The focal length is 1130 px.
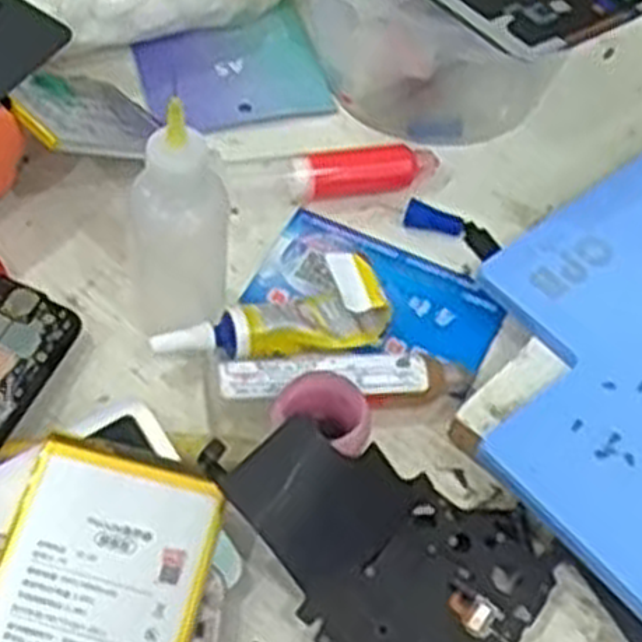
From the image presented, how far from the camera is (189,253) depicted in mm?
374

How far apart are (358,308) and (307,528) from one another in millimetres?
81

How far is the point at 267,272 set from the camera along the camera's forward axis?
42.8cm

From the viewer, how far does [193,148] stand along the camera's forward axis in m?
0.349

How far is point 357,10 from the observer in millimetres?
425

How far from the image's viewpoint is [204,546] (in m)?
0.343

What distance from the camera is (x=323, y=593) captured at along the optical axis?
344 mm

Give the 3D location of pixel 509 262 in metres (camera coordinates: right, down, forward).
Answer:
(0.068, -0.021, 0.411)

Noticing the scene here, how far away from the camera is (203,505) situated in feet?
1.147

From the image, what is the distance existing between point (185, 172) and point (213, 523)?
10.9 cm

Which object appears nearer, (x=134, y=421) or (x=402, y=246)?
(x=134, y=421)

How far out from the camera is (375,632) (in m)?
0.341

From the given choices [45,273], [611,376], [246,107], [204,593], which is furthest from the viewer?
[246,107]

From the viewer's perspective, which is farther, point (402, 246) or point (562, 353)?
point (402, 246)

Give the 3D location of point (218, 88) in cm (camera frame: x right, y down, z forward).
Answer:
(-4.4, -10.0, 47.9)

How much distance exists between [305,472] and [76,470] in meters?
0.072

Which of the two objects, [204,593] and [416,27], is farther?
[416,27]

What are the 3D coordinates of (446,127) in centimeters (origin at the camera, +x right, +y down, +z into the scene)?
(5.2, -7.9, 46.4)

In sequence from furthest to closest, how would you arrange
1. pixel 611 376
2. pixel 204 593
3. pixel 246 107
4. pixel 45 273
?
pixel 246 107 → pixel 45 273 → pixel 611 376 → pixel 204 593

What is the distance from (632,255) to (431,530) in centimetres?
12.9

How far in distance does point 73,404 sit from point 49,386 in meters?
0.010

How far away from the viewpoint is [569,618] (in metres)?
0.359

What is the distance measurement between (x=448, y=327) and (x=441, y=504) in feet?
0.250
